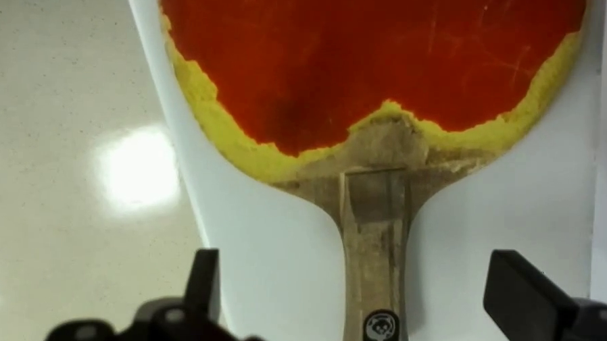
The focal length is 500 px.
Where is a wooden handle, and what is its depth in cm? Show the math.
Location: (376, 271)
Edge pixels: (346, 273), (403, 273)
Apparent size = 403 - 346 = 57 px
Real size ≈ 2.3 cm
Distance from the camera = focal length * real size / apparent size = 500 * 2.3 / 57 = 20.2 cm
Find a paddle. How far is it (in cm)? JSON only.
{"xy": [364, 88], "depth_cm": 18.0}
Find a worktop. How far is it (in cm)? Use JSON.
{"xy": [282, 257], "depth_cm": 21.5}
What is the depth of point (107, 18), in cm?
101.5
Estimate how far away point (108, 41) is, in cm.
103.6
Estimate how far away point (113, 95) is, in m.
1.085
